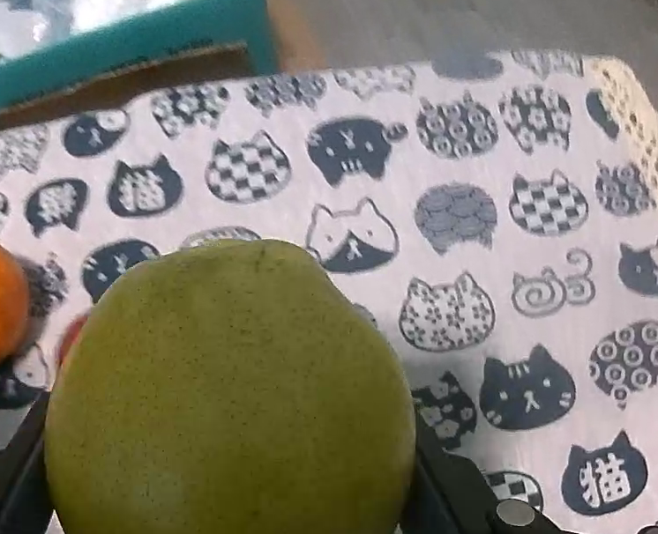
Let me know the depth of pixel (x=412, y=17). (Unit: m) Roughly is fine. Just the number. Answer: 0.94
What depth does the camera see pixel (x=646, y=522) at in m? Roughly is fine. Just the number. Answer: 0.18
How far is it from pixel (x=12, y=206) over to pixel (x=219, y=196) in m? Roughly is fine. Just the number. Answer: 0.12
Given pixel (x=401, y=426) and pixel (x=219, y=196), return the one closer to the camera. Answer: pixel (x=401, y=426)
